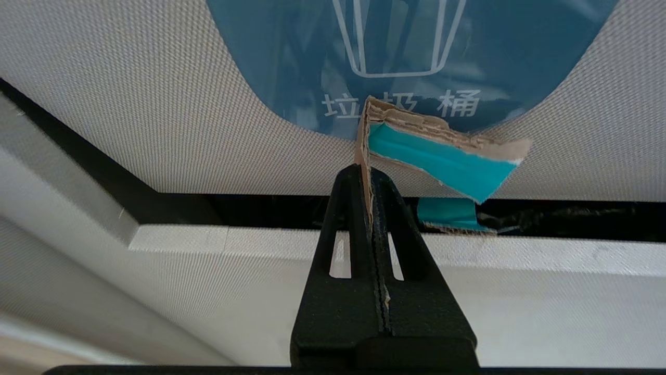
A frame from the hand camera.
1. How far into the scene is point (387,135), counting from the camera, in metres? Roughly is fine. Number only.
0.11
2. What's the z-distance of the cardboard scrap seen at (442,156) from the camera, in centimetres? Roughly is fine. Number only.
11
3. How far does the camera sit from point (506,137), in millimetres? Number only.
118
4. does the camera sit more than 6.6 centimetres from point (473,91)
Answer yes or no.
Yes
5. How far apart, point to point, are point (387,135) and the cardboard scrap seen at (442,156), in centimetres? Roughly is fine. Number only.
2
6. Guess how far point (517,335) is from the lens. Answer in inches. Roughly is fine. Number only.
9
